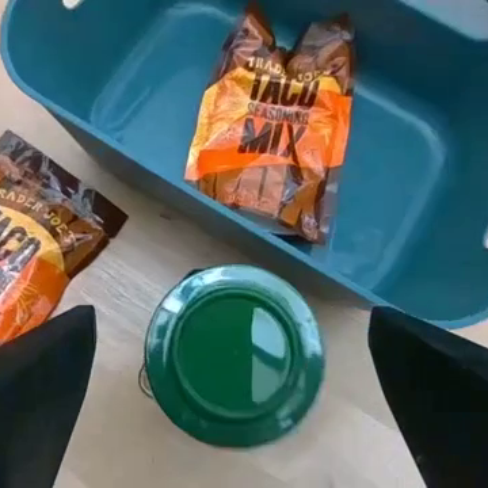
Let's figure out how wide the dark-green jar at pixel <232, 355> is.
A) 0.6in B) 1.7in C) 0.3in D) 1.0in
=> B
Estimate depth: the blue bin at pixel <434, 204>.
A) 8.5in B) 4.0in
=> A
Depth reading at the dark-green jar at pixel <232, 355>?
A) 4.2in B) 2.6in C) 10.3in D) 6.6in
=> A
